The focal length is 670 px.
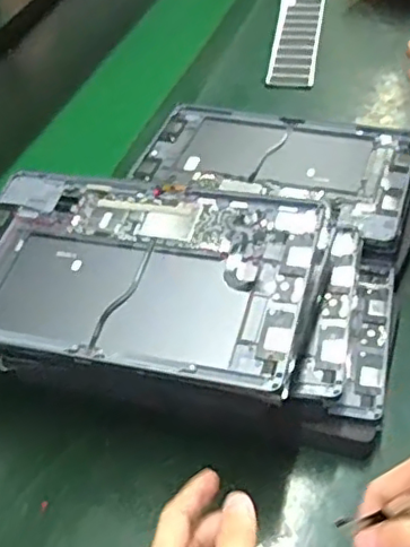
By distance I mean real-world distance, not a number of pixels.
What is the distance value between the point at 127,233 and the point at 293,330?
15.3cm

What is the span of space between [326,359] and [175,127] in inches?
13.51

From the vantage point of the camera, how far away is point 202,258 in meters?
0.479

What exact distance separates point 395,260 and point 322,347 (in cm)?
14.4

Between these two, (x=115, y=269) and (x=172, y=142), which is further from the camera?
(x=172, y=142)

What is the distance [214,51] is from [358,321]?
49.4 cm

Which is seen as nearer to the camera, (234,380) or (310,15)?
(234,380)

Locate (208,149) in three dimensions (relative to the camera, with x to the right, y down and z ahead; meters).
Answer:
(0.003, -0.124, 0.689)

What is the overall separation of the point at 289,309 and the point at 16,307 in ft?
0.623

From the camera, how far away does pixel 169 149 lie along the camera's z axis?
692 millimetres

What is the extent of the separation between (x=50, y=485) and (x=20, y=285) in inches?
5.72

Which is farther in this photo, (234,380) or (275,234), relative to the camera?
(275,234)

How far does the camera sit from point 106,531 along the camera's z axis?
44.8 centimetres

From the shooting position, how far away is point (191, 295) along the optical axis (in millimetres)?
460

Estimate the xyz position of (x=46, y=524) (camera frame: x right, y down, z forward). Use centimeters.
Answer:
(-10.9, 17.3, 44.3)

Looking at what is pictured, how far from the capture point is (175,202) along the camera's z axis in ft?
1.700

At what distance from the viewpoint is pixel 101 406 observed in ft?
1.657

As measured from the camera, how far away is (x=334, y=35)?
0.995 m

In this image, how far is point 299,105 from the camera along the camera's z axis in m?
0.856

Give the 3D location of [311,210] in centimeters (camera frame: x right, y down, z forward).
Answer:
(7.8, -4.5, 50.0)

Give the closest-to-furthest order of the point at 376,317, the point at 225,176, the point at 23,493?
the point at 23,493
the point at 376,317
the point at 225,176

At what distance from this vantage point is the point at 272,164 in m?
0.663

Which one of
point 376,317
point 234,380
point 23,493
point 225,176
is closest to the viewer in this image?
point 234,380
